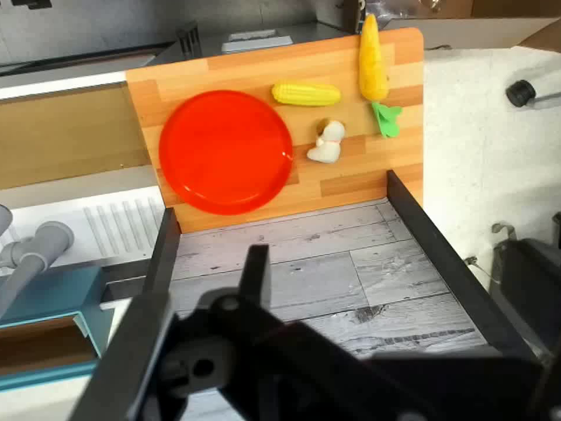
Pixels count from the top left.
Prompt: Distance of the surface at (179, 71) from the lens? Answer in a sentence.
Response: That's 0.568 meters.

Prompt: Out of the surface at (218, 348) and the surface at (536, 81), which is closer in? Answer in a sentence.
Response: It looks like the surface at (218, 348) is nearer.

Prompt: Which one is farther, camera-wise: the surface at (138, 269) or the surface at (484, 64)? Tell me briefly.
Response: The surface at (484, 64), I'd say.

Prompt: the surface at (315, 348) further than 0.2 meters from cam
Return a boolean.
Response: False

